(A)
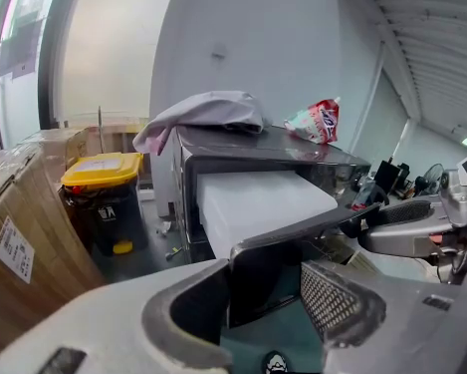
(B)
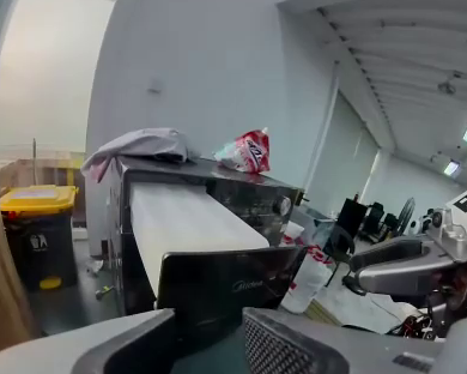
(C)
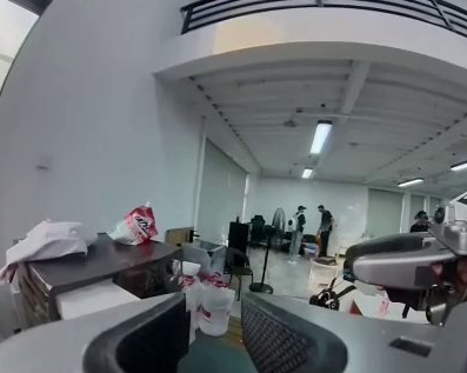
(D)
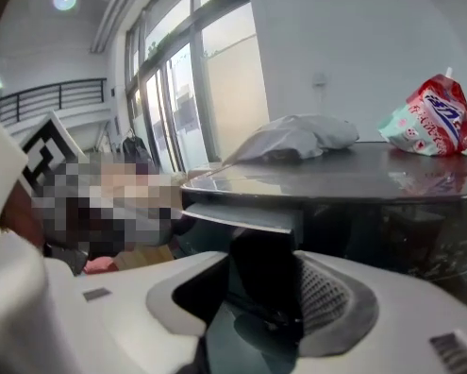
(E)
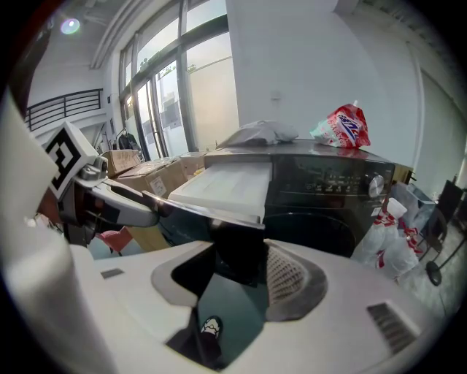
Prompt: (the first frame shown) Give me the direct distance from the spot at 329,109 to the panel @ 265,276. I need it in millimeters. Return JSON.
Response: {"estimate_mm": 647}

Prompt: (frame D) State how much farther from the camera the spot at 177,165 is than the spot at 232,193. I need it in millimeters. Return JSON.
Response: {"estimate_mm": 2185}

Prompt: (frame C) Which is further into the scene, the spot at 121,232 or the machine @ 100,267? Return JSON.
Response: {"estimate": "spot at 121,232"}

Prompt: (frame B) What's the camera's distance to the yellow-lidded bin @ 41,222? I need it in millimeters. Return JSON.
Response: {"estimate_mm": 531}

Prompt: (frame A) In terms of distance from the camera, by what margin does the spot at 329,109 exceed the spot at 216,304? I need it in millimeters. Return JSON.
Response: {"estimate_mm": 393}

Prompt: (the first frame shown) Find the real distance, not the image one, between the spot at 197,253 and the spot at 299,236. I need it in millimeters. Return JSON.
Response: {"estimate_mm": 191}

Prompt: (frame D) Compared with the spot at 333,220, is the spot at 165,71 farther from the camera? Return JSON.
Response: {"estimate": true}

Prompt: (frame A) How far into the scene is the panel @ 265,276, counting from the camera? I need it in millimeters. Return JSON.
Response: {"estimate_mm": 100}

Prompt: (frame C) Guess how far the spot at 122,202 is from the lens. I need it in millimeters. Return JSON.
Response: {"estimate_mm": 1367}

